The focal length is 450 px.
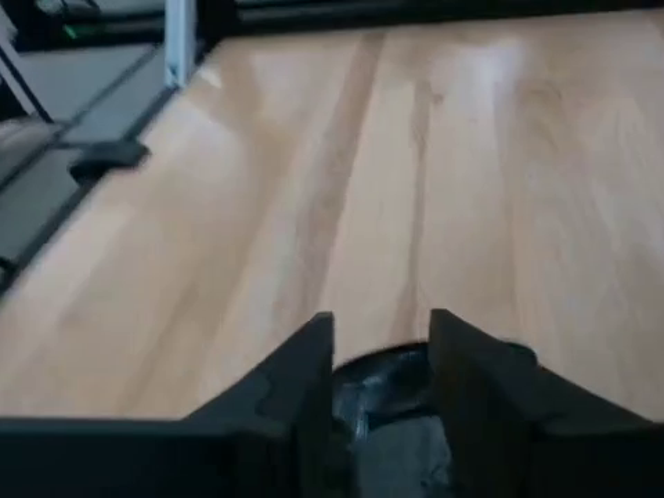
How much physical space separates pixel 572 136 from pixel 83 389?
31.4 cm

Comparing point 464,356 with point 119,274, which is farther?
point 119,274

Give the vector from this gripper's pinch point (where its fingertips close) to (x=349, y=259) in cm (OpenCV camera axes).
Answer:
(-0.2, -1.4, 12.9)

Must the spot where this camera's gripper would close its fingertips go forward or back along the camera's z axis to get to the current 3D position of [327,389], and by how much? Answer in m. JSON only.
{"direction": "back", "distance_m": 0.024}

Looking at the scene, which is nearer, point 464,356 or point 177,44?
point 464,356

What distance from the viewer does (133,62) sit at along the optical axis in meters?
0.495

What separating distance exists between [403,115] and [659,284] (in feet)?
0.657

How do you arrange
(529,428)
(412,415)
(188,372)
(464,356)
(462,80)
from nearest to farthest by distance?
(529,428)
(464,356)
(412,415)
(188,372)
(462,80)

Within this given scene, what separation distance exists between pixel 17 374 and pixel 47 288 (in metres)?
0.056

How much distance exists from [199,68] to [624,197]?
0.393 meters

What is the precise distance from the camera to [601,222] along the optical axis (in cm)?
23.3

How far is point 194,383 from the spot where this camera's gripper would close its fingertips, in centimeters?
12.1

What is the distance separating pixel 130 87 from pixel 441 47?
0.998 feet

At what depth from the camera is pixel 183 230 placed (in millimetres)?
274

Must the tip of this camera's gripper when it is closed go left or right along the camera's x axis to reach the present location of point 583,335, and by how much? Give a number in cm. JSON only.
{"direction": "right", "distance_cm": 9.6}

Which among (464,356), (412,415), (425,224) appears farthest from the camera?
(425,224)

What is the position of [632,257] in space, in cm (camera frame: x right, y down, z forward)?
(14.5, 0.4, 21.4)

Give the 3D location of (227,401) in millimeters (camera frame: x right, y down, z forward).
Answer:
(-15, 22, 63)

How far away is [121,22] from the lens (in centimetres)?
53.9

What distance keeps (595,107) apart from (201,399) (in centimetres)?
31.2

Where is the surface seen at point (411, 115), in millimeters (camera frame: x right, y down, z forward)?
(59, -99, 332)

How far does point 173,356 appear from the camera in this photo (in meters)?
0.209

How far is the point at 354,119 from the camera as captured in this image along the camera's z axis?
13.36 inches

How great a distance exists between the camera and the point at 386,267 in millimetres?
231

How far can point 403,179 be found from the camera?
28.0 centimetres

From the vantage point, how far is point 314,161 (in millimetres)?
307

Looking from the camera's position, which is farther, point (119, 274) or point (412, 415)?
point (119, 274)
